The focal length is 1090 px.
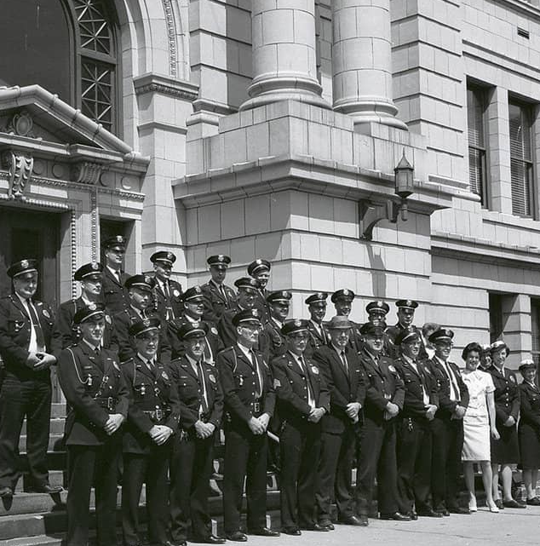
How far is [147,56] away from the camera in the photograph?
19240 millimetres

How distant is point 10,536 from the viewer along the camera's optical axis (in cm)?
1027

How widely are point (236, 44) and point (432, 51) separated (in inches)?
199

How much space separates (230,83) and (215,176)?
2566 millimetres

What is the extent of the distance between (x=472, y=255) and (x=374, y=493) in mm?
10312

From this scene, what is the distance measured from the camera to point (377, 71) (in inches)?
781

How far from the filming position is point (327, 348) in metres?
13.0

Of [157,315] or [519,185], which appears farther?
[519,185]

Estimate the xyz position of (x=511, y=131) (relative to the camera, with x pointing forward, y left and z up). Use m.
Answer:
(26.52, -5.85, 3.42)

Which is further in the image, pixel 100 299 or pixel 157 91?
pixel 157 91

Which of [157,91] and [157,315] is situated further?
[157,91]

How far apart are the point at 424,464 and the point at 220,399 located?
3.52 metres

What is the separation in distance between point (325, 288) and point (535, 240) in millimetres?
10279

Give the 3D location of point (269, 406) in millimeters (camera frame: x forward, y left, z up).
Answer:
(11819, 5, -1454)

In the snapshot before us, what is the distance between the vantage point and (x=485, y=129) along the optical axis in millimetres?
25568

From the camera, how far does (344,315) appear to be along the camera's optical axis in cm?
1388

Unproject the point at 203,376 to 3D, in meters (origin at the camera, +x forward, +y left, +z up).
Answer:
(11.29, 0.69, -1.08)

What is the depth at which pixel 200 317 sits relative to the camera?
13.2m

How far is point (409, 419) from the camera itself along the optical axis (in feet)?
44.5

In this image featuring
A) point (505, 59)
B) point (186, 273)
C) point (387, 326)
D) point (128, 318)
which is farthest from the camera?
point (505, 59)

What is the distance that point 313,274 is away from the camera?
1755 cm

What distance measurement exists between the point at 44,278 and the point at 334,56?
6.89 metres

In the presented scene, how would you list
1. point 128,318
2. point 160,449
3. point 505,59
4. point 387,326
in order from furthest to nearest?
point 505,59 > point 387,326 > point 128,318 > point 160,449
